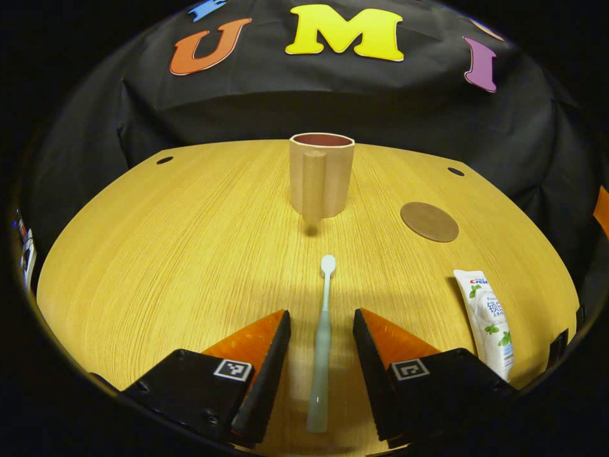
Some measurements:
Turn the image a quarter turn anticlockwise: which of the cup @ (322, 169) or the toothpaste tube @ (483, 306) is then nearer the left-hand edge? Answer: the cup
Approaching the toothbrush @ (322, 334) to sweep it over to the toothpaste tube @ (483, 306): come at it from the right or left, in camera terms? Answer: left
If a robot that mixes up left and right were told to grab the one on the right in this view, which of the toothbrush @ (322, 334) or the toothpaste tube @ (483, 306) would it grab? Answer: the toothbrush
